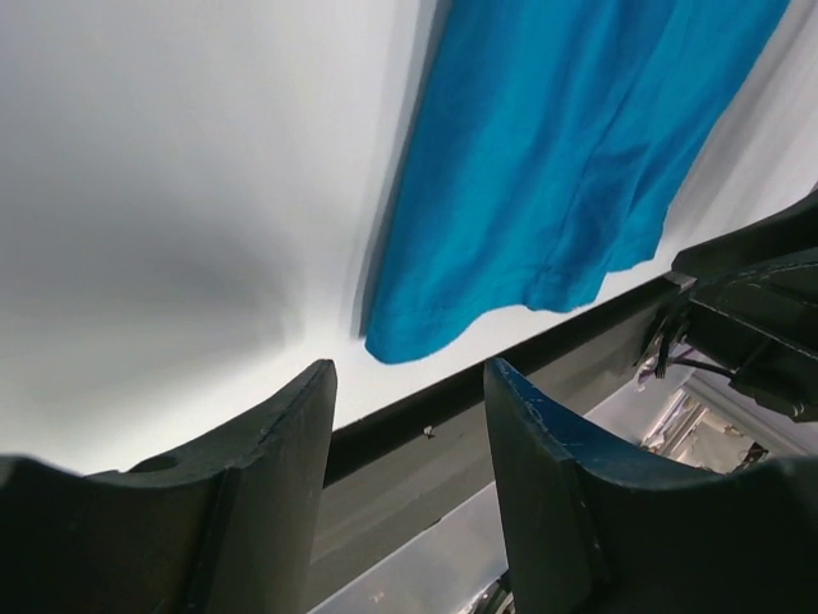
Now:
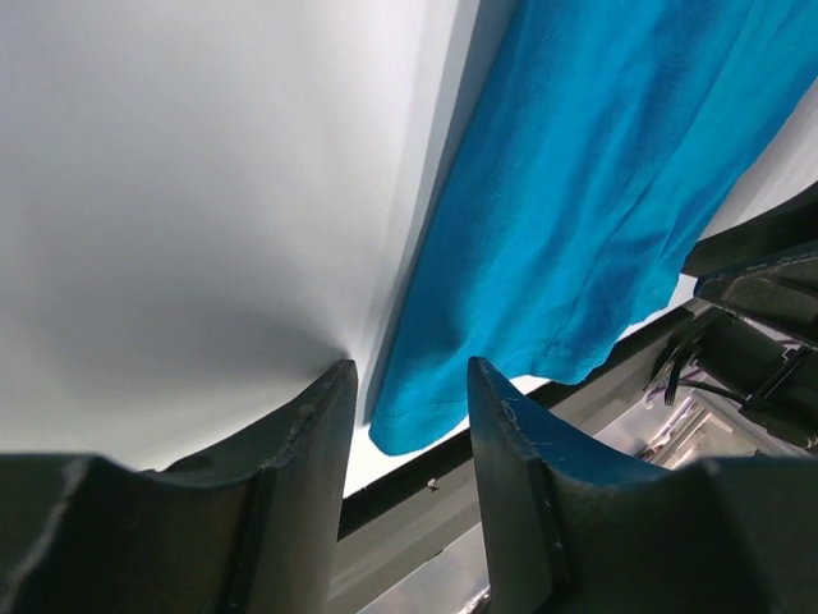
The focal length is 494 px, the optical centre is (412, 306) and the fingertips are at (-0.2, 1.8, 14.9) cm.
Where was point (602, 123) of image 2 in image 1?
[582, 20]
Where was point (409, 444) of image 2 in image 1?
[406, 351]
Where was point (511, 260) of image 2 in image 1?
[500, 156]
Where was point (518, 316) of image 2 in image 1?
[506, 230]
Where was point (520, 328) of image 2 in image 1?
[509, 247]
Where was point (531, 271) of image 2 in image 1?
[518, 171]
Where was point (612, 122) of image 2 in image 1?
[592, 19]
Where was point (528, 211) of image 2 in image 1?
[511, 108]
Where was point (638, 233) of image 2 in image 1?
[621, 145]
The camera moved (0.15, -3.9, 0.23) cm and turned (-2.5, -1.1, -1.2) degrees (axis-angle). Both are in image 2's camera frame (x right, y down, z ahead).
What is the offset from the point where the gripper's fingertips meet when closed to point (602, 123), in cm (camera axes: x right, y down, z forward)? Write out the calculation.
Match in image 1: (582, 20)
Lens distortion: small
With the camera's turn undone = (582, 20) rotated by (2.5, 1.1, 1.2) degrees = (604, -8)
Shift in y = -8 − 123 = -131 px
Pixels from centre = -8 − 306 = -314 px
Depth = (focal length × move down − pixels from centre × move ahead) ÷ shift = (494 × (-3.9) − (-314) × 0.23) ÷ (-131) = (-1926.6 − (-72.22)) ÷ (-131) = -1854.38 ÷ (-131) = 14.2 cm
Right of the camera = (x − centre x) × depth ÷ focal length = (602 − 412) × 14.2 ÷ 494 = 5.5 cm
Down from the camera = (y − centre y) × depth ÷ focal length = (123 − 306) × 14.2 ÷ 494 = -5.3 cm
Offset = (right, down, depth) − fingertips = (5.5, -5.3, 14.2) − (-0.2, 1.8, 14.9) = (5.7, -7.1, -0.7) cm
Would closing now pinch that exact spot? no
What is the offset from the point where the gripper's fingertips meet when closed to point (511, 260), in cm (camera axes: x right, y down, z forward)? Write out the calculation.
Match in image 1: (500, 156)
Lens distortion: small
With the camera's turn undone = (500, 156) rotated by (2.5, 1.1, 1.2) degrees = (515, 134)
Shift in y = 134 − 260 = -126 px
Pixels from centre = 134 − 306 = -172 px
Depth = (focal length × move down − pixels from centre × move ahead) ÷ shift = (494 × (-3.9) − (-172) × 0.23) ÷ (-126) = (-1926.6 − (-39.56)) ÷ (-126) = -1887.04 ÷ (-126) = 15.0 cm
Right of the camera = (x − centre x) × depth ÷ focal length = (511 − 412) × 15.0 ÷ 494 = 3.0 cm
Down from the camera = (y − centre y) × depth ÷ focal length = (260 − 306) × 15.0 ÷ 494 = -1.4 cm
Offset = (right, down, depth) − fingertips = (3.0, -1.4, 15.0) − (-0.2, 1.8, 14.9) = (3.2, -3.2, 0.1) cm
Would closing now pinch that exact spot? no
